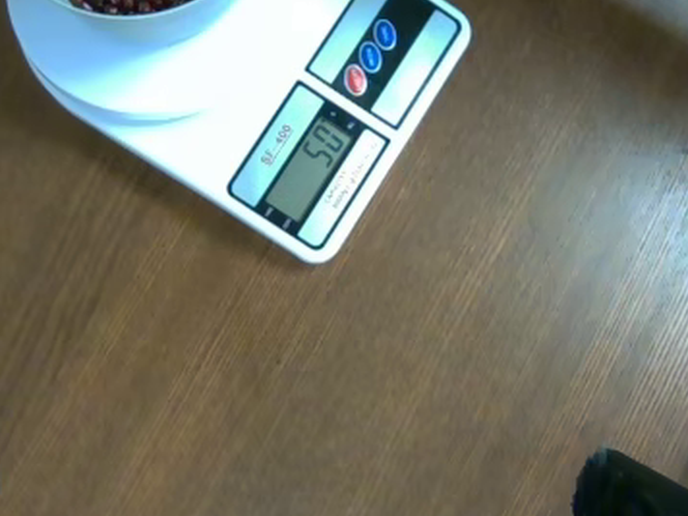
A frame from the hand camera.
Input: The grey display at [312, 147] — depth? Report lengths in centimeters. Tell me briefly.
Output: Depth: 31.3 cm.
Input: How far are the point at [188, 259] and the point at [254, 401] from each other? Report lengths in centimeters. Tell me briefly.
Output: It comes to 7.9 cm.
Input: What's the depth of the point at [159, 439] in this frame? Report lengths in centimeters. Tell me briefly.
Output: I'd estimate 30.7 cm.
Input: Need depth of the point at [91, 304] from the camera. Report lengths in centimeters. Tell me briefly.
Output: That's 31.4 cm.
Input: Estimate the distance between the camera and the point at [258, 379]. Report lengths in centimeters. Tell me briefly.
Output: Approximately 31.4 cm.
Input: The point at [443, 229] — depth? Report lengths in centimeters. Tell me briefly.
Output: Roughly 33.1 cm from the viewpoint.
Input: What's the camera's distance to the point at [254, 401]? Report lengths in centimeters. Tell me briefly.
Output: That's 31.3 cm.
